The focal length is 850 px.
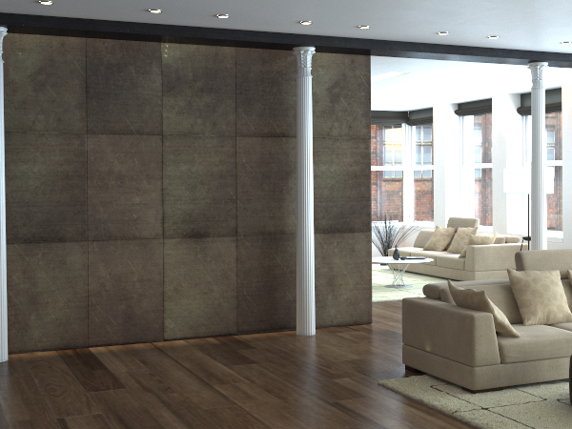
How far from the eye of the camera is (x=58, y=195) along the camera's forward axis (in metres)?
7.86

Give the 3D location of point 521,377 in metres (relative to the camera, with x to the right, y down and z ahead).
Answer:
(1.72, 1.19, 6.17)

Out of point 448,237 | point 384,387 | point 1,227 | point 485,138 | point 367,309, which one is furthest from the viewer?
point 485,138

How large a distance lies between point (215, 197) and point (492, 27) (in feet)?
10.3

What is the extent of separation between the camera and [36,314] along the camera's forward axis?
782cm

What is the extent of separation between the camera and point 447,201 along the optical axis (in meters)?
15.7

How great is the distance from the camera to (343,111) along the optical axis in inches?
352

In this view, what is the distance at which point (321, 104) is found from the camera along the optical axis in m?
8.85

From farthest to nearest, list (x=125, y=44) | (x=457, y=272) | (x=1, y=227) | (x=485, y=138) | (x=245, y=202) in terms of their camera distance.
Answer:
(x=485, y=138) → (x=457, y=272) → (x=245, y=202) → (x=125, y=44) → (x=1, y=227)

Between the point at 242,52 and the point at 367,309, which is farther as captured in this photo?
the point at 367,309

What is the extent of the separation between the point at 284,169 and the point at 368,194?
101 centimetres

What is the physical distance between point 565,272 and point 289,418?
298cm

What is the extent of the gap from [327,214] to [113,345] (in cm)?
254

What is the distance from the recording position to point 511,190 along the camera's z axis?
11.9 m

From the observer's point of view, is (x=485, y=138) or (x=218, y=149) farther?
(x=485, y=138)

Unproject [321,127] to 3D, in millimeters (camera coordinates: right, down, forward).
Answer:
(377, -918, 8859)

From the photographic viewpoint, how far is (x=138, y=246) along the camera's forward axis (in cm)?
815

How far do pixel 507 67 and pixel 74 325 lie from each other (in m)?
6.25

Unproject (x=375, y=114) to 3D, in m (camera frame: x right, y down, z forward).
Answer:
(1.81, -2.02, 17.04)

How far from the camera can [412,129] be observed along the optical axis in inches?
683

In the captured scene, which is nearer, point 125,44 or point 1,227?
point 1,227

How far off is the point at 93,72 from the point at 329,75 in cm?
245

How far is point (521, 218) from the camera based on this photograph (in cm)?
1406
